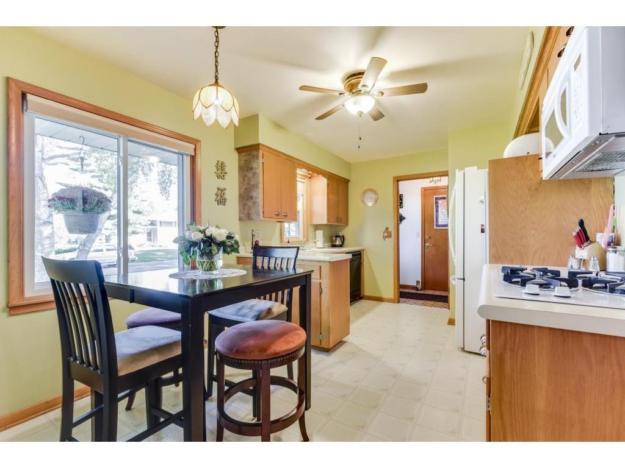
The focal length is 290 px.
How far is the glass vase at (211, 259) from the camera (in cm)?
168.8
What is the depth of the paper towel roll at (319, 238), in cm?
467.2
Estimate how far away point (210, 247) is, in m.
1.616
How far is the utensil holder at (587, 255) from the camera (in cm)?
150.2
